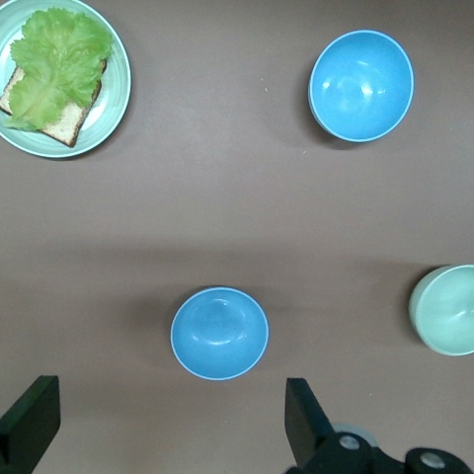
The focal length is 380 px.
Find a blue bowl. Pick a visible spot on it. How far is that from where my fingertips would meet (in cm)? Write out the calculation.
Where the fingertips would meet: at (174, 386), depth ≈ 16.4 cm
Blue bowl: at (218, 333), depth ≈ 56.8 cm
Forward = object depth − fingertip depth = 56.8 − 16.4 = 40.4 cm
Right of the fingertips ≈ 4.0 cm
Down from the fingertips ≈ 7.4 cm
Straight-line distance = √(forward² + right² + down²) = √(40.4² + 4.0² + 7.4²) = 41.3 cm
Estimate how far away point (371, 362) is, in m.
0.599
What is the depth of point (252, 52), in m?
0.511
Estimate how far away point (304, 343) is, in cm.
58.6
